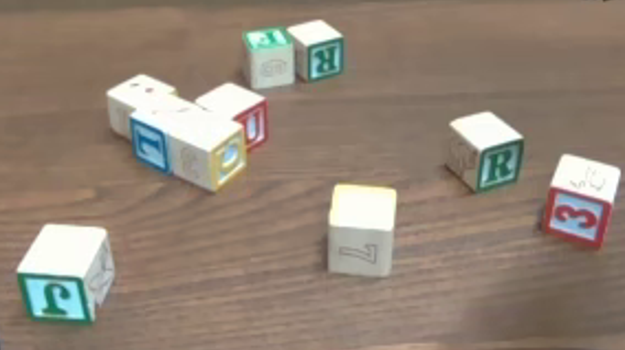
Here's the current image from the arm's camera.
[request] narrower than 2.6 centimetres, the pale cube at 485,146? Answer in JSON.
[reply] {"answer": false}
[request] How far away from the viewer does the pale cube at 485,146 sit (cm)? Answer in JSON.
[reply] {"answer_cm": 38.1}
